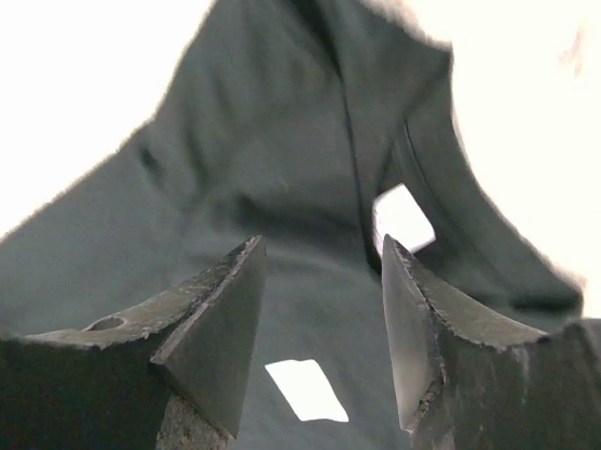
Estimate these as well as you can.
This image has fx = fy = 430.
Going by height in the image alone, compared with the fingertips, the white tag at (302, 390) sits lower.
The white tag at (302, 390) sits 8.3 inches from the gripper's fingertips.
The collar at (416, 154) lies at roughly 8.2 inches from the camera.
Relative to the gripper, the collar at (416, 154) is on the right.
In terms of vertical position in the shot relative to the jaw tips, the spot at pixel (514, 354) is further down.
